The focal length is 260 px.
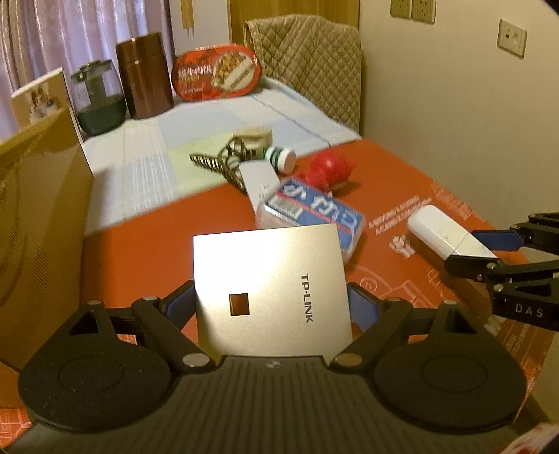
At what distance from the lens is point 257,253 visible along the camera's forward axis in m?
0.143

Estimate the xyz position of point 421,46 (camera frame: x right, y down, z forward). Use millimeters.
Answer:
(465, -548, 579)

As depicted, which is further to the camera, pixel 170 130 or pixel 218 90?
pixel 218 90

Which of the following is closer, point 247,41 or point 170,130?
point 170,130

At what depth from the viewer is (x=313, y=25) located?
607 mm

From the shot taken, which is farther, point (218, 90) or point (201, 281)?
point (218, 90)

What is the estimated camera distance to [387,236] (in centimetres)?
24.1

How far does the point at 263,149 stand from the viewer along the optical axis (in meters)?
0.323

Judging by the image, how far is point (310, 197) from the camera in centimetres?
22.2

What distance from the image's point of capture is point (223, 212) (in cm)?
27.6

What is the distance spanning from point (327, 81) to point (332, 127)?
0.433 meters

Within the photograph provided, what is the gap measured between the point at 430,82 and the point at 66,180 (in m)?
0.918

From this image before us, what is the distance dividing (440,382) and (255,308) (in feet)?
0.334

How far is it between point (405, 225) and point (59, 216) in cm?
35.7

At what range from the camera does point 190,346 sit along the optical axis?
0.214 ft

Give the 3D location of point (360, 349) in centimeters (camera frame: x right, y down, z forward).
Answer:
(2.4, 3.6, 6.4)

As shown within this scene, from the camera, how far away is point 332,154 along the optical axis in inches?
10.93

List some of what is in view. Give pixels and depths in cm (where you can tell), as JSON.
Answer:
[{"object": "green-and-white bottle", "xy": [281, 158], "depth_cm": 30.4}, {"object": "flat silver TP-LINK plate", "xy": [271, 290], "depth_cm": 13.5}, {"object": "brown cardboard box", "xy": [38, 224]}, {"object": "red cardboard", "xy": [157, 251], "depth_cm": 23.8}]
